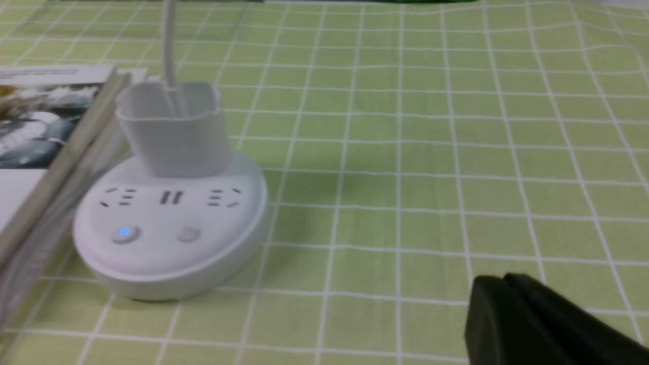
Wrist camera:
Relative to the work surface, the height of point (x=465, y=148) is 0.000 meters.
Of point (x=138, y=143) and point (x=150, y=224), point (x=138, y=143) is higher.
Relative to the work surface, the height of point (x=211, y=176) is 0.031 meters.
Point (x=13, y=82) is 0.036 meters above the work surface.
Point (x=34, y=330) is 0.000 meters above the work surface.
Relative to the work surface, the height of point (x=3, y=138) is 0.037 meters.
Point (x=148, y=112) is 0.073 meters above the work surface.
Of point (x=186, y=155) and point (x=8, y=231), point (x=8, y=231) is lower.
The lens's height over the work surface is 0.281 meters.
